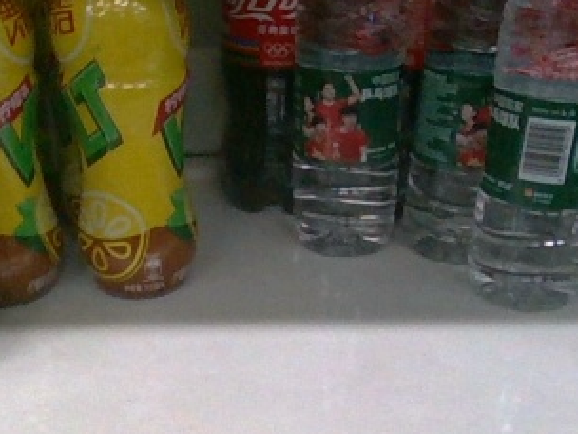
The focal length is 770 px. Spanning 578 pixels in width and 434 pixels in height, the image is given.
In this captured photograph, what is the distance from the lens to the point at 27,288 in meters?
0.407

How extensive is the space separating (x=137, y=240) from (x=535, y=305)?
0.709ft

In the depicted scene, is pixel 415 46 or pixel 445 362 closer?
pixel 445 362

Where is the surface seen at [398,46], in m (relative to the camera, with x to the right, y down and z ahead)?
(0.059, -0.092, 0.437)

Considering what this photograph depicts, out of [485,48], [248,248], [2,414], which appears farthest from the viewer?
[248,248]

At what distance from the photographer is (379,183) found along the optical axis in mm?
460

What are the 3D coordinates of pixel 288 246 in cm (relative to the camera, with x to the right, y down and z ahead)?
(-0.1, 2.0, 48.8)

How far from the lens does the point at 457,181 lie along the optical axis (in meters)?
0.446

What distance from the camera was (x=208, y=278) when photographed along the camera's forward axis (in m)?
0.447

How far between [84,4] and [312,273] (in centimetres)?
19.4

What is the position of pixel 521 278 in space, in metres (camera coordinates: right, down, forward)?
(0.123, 0.034, 0.408)

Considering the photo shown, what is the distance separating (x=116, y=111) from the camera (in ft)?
1.225

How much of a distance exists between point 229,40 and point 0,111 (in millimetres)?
174

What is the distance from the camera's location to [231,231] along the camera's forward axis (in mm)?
509

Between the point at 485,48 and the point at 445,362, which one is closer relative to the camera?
the point at 445,362

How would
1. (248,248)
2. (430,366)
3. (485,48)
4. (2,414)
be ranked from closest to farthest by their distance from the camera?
(2,414), (430,366), (485,48), (248,248)

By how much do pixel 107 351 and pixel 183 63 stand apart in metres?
0.147

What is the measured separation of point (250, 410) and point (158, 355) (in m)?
0.063

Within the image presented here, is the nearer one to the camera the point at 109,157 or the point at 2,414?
the point at 2,414

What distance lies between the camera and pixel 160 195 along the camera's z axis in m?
0.399

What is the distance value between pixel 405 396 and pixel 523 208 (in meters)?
0.119

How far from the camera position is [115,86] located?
1.209ft

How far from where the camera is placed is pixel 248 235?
50.6cm
